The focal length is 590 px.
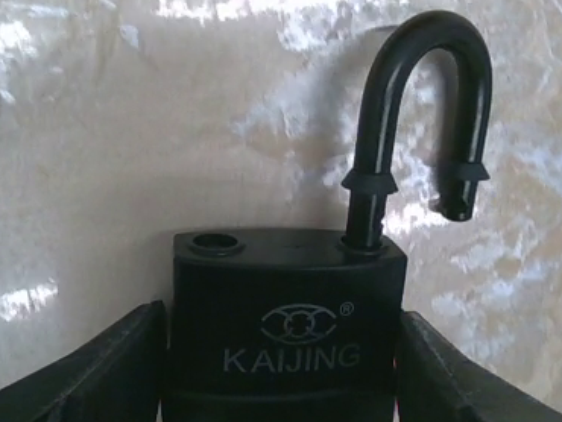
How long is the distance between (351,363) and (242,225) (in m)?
0.044

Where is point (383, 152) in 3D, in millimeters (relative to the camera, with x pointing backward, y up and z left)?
(-129, 13, -22)

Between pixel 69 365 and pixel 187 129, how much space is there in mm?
63

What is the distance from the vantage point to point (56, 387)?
0.094m

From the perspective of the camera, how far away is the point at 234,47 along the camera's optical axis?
5.57 inches

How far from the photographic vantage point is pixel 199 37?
140mm

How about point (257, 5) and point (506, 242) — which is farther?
point (506, 242)

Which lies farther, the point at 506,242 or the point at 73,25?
the point at 506,242

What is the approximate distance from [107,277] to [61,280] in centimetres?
1.1

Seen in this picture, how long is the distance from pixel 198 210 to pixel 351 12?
61 millimetres

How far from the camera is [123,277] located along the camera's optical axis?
149 millimetres

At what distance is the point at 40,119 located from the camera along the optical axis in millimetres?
137

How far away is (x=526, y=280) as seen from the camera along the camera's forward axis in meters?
0.170

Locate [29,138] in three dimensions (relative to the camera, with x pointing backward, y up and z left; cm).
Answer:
(-13.8, 1.6, 5.7)

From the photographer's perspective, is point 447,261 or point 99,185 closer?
point 99,185

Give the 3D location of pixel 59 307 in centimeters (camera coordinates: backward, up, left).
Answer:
(-14.7, -2.4, 5.4)

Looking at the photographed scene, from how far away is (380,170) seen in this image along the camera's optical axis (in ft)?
0.425

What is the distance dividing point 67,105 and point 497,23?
10.8 centimetres

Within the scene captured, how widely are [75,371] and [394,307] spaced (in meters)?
0.068

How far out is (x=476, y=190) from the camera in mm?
153

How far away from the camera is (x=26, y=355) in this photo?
14.9 cm
